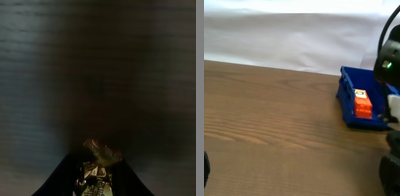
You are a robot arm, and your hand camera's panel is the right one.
Report the distance the blue tray at 347,95 lies ahead of the fingertips along the gripper's heading.
Options: 143 mm | 67 mm | 304 mm | 32 mm

304 mm

After a 500 mm push forward along its pointing axis, is the end effector still shy of the orange candy at 363,103?
Options: Yes | No

No

Is the blue tray at 347,95 left or right of the gripper, and by how much?
Options: 113 mm right | 113 mm left

113 mm right

Does aligning the hand with the orange candy at 363,103 involve moving right?
Options: No | Yes

Yes

